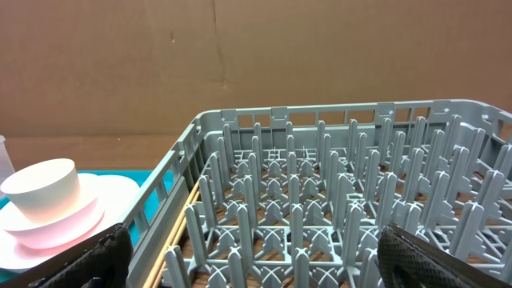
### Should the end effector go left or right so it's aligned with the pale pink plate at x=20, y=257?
That's left.

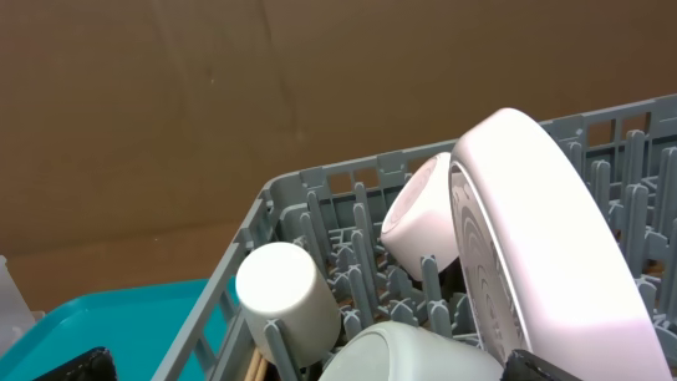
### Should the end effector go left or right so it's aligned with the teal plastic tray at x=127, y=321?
That's left.

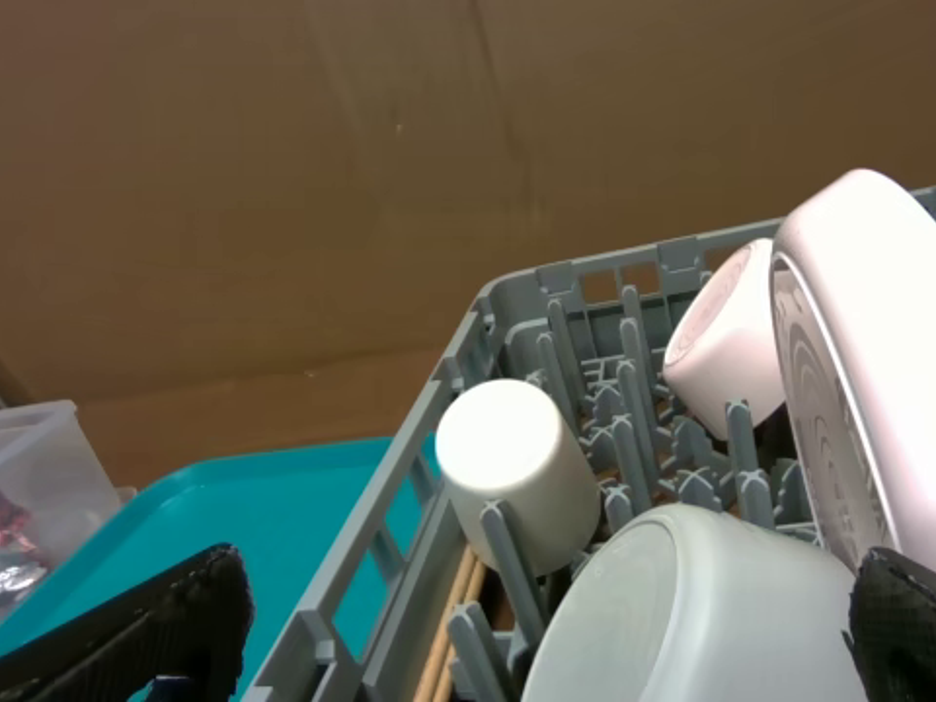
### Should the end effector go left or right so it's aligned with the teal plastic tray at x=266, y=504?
That's left.

